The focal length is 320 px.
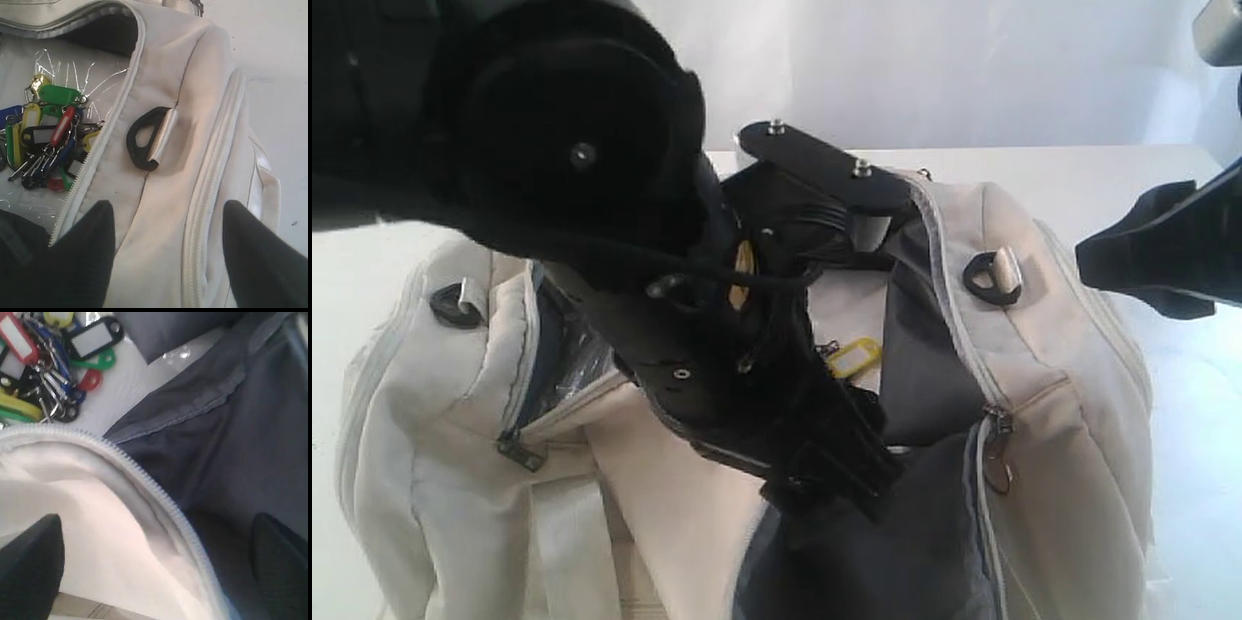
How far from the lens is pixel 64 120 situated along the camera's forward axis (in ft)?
1.135

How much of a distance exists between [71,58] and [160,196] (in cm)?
28.7

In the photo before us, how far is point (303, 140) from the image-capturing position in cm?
37.7

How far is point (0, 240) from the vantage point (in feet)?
0.940

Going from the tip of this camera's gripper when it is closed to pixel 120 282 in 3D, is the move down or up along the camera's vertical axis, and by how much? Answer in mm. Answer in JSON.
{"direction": "down", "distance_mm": 43}

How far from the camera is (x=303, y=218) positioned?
342 millimetres

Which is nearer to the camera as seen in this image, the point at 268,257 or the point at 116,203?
the point at 268,257

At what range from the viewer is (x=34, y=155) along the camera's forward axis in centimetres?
34.5

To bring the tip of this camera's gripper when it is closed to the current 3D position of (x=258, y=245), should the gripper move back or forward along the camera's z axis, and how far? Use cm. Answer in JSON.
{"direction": "back", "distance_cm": 3.7}

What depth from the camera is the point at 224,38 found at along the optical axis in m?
0.243

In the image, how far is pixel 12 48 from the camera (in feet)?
1.379

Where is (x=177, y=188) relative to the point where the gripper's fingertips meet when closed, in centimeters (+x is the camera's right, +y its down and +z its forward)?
(0.8, -0.7, 7.0)

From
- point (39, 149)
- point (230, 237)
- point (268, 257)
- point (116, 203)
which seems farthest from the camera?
point (39, 149)

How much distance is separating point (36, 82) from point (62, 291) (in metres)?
0.371

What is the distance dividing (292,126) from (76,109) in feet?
0.860

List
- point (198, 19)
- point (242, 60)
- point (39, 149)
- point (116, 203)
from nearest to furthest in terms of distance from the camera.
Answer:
point (116, 203) < point (198, 19) < point (39, 149) < point (242, 60)

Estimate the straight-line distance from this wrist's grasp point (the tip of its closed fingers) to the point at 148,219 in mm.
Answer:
64

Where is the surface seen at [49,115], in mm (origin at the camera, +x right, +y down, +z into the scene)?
(-119, -44, 363)

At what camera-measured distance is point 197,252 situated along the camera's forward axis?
0.169 m

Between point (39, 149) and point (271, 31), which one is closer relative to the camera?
point (39, 149)

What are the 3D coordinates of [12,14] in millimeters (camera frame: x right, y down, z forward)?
(-162, -161, 366)

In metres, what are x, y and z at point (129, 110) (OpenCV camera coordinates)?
(-0.017, -0.031, 0.225)

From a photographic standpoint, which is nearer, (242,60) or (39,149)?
(39,149)

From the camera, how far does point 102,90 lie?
39.2 centimetres

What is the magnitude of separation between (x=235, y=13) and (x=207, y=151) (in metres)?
0.353

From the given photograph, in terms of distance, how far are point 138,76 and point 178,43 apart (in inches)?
1.66

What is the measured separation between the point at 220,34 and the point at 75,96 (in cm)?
20.3
